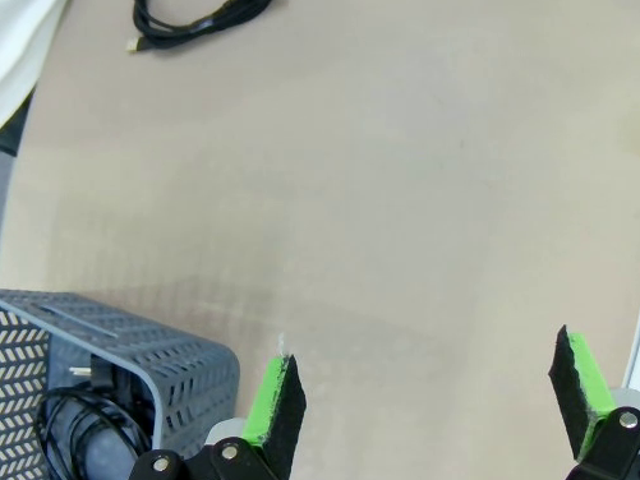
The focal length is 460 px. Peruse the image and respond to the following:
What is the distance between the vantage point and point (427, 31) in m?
0.33

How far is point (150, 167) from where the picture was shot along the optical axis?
0.38 meters

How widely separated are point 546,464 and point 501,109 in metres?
0.27

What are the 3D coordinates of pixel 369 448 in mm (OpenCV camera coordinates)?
(37, 157, 323)

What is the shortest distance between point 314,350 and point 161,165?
0.657 ft

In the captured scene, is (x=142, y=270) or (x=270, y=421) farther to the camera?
(x=142, y=270)

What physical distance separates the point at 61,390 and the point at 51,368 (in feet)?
0.14

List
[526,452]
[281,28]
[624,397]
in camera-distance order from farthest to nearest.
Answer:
[281,28], [526,452], [624,397]

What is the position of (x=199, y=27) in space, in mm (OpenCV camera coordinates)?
(-104, -182, 360)

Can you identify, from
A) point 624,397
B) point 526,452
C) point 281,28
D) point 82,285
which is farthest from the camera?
point 82,285

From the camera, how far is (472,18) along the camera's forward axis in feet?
1.06

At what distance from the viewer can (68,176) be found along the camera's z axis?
1.328 feet

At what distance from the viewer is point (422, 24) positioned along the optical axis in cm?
33.1

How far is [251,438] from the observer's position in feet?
0.32

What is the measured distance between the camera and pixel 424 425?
0.32 m

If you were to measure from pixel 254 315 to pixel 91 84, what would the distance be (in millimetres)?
281

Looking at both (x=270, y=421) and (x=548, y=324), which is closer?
(x=270, y=421)

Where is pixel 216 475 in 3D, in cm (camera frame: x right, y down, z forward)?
(-2.2, 5.1, 9.0)

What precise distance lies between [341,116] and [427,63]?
0.08 m

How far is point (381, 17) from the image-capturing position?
339mm

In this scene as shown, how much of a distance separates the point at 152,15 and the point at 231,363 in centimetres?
32.8

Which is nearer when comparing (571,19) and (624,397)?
(624,397)

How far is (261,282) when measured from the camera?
0.35m
